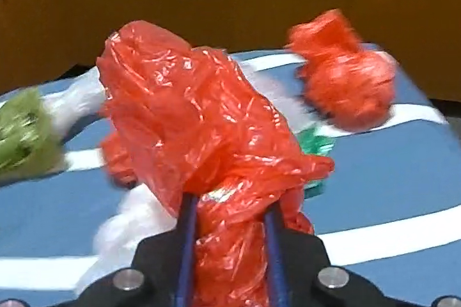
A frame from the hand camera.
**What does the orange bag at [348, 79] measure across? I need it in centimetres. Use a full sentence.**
A gripper closing on the orange bag at [348, 79] needs an opening of about 6.7 centimetres.

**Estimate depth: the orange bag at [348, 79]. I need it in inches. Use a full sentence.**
The orange bag at [348, 79] sits 12.7 inches from the camera.

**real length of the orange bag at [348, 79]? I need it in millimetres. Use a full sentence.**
The actual length of the orange bag at [348, 79] is close to 116 millimetres.

